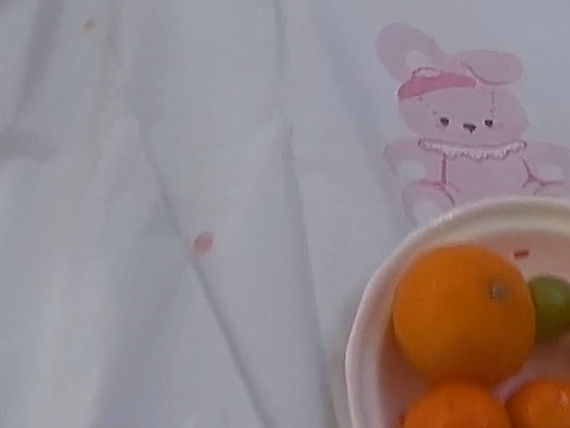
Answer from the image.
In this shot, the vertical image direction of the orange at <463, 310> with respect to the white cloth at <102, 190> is down.
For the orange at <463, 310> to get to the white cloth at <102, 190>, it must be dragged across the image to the left.
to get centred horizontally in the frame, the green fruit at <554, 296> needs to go left.
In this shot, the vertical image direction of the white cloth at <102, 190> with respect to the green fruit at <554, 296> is up.
